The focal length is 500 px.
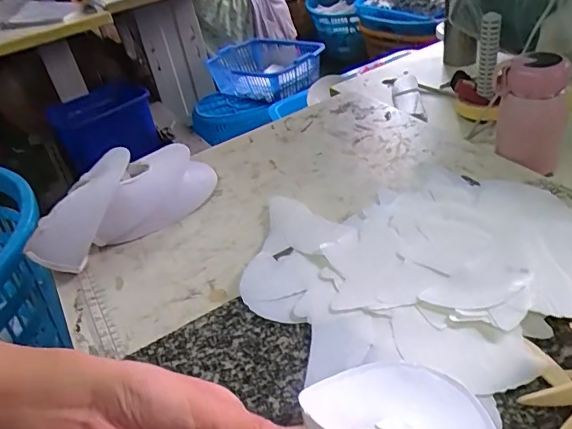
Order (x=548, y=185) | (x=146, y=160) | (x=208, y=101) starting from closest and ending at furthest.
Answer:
(x=548, y=185) < (x=146, y=160) < (x=208, y=101)

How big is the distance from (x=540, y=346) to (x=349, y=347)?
146 mm

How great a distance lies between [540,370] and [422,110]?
19.23 inches

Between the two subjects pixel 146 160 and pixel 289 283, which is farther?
pixel 146 160

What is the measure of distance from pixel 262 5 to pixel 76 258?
1860 millimetres

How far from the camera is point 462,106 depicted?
75.9 centimetres

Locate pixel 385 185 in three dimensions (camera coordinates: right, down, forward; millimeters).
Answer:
(120, -35, 603)

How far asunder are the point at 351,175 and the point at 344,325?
25.3 centimetres

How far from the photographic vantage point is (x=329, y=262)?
481mm

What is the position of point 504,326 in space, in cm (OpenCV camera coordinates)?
(16.9, 8.7, 38.7)

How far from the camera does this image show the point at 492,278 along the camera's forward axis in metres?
0.42

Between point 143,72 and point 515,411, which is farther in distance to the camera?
point 143,72

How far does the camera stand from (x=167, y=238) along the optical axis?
0.59 meters

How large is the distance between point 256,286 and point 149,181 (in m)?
0.21

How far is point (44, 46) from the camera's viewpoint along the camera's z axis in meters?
1.72

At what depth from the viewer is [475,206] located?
0.51 meters

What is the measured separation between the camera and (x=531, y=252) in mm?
434

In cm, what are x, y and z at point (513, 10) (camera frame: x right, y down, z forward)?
(31.1, -27.9, 68.1)

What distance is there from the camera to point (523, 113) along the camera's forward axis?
567 millimetres

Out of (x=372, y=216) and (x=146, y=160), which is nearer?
(x=372, y=216)

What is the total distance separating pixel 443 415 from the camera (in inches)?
13.24

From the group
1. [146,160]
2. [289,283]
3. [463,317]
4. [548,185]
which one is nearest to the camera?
[463,317]

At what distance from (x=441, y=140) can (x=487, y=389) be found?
39.3cm
